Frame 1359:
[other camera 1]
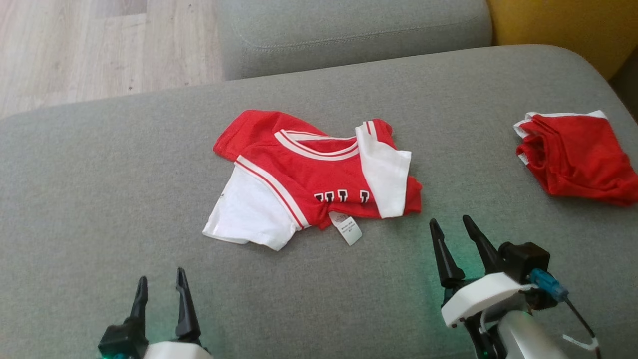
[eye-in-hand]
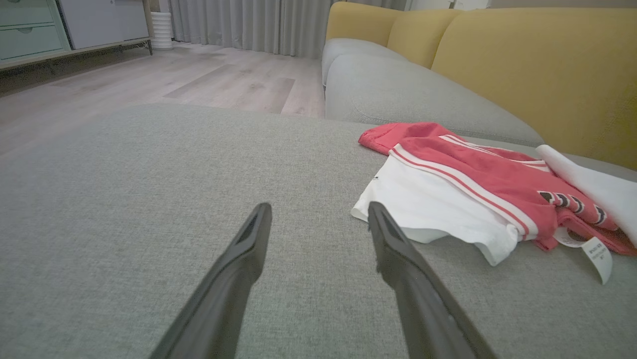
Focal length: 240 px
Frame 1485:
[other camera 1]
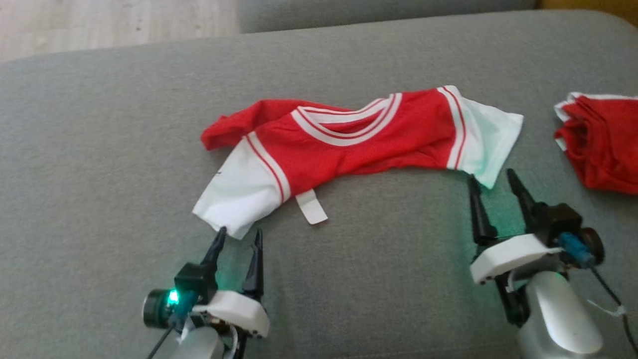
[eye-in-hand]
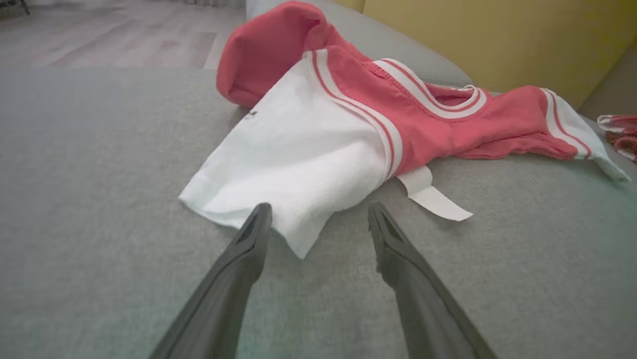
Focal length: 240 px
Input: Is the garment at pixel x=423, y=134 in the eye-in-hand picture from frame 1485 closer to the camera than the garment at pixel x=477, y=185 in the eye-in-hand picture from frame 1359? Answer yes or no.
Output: yes
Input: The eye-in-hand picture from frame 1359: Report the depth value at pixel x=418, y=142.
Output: about 28.6 cm
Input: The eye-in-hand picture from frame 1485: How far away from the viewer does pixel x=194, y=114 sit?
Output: about 20.0 cm
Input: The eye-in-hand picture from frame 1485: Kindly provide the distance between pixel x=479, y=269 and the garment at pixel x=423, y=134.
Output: about 9.6 cm
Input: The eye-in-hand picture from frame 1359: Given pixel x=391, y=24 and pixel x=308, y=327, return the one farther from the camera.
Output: pixel x=391, y=24
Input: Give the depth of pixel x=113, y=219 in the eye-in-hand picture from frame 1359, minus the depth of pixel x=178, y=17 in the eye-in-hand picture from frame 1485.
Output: -193.7 cm
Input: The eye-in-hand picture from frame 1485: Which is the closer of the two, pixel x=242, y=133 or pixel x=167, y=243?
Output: pixel x=167, y=243
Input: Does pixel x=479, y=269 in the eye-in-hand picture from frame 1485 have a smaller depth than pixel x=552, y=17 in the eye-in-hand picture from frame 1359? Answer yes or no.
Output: yes
